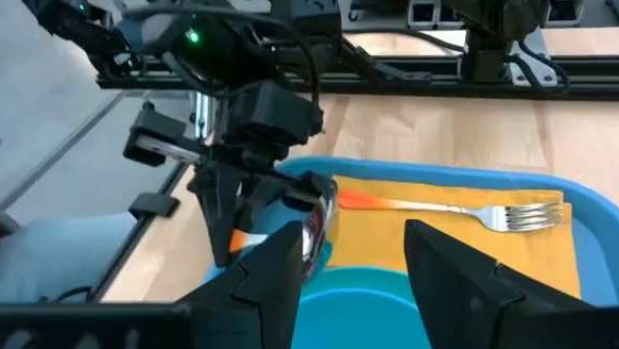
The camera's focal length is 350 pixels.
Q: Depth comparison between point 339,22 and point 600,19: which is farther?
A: Point 600,19
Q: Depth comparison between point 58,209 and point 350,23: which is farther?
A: Point 350,23
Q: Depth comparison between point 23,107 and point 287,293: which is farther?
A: Point 23,107
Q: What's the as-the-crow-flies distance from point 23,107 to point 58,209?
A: 1.17m
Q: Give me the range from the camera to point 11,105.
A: 2.40m
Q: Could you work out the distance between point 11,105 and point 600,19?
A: 3.75m
